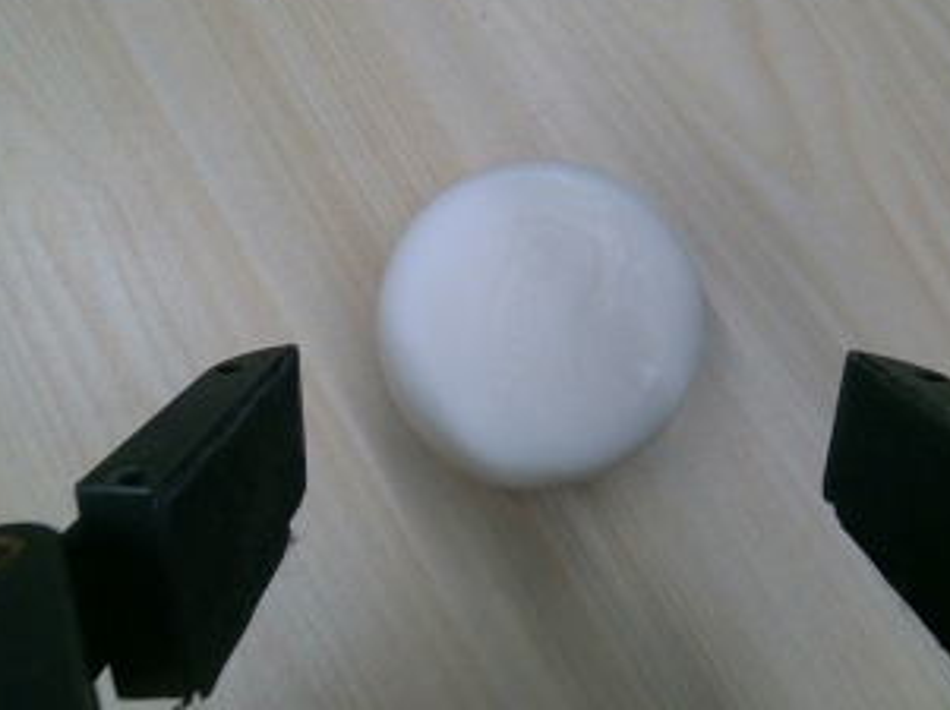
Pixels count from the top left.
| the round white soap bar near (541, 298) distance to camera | 12.9 cm. |
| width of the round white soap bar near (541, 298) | 6.2 cm. |
